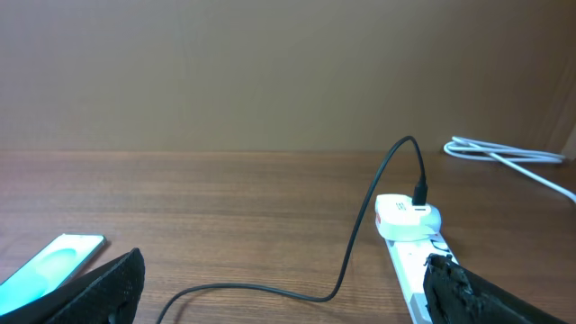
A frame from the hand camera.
The camera is separated from the socket seen at column 409, row 243 by 33.2 centimetres.
Along the camera's viewing axis, the spot at column 301, row 40 is 55.2 centimetres out.
The distance between the lens and the spot at column 312, row 125 is 62.5 centimetres.
